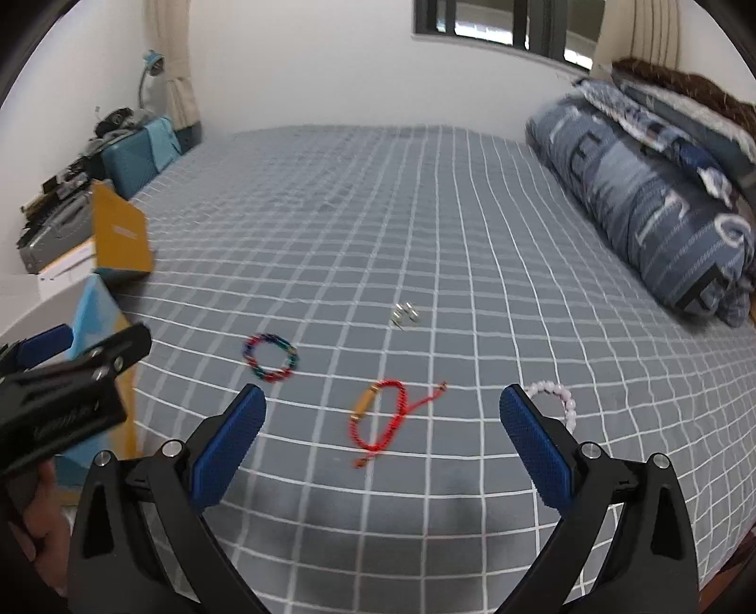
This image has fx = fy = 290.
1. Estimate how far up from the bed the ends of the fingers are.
13.1 centimetres
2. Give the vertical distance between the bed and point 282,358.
0.0 centimetres
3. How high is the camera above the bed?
24.6 centimetres
